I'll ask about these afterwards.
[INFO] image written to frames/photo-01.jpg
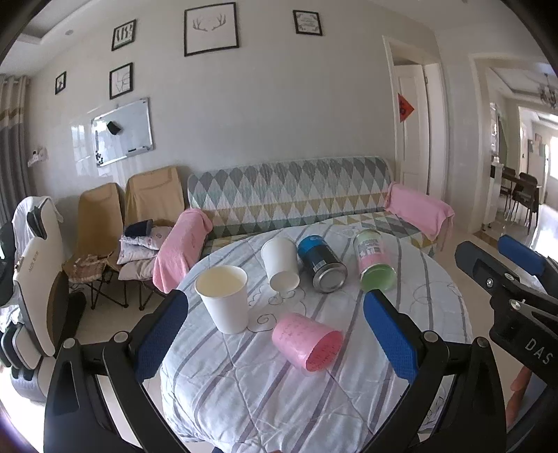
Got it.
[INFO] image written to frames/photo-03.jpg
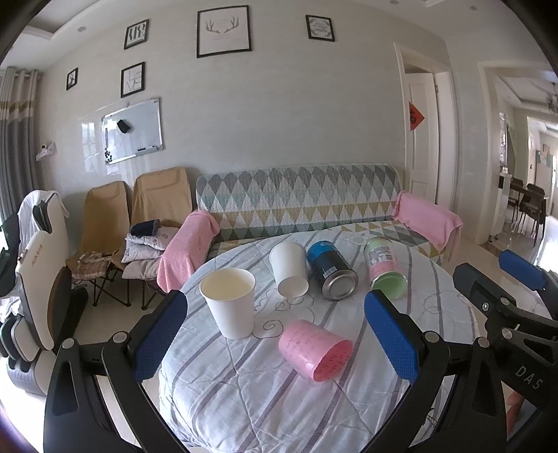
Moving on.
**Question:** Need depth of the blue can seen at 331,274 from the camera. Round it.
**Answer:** approximately 32 cm

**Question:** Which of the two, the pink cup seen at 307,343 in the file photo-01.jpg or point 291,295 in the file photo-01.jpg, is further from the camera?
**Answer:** point 291,295 in the file photo-01.jpg

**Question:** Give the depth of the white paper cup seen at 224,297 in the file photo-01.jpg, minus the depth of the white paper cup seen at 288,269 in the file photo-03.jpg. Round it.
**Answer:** -10 cm

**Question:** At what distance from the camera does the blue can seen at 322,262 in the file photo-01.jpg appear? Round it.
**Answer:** approximately 34 cm

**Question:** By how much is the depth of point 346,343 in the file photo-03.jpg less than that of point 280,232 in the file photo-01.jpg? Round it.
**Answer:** 39 cm

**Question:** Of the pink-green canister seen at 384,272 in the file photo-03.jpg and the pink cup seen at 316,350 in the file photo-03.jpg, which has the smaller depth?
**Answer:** the pink cup

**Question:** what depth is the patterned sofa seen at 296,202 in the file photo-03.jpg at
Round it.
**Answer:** approximately 144 cm

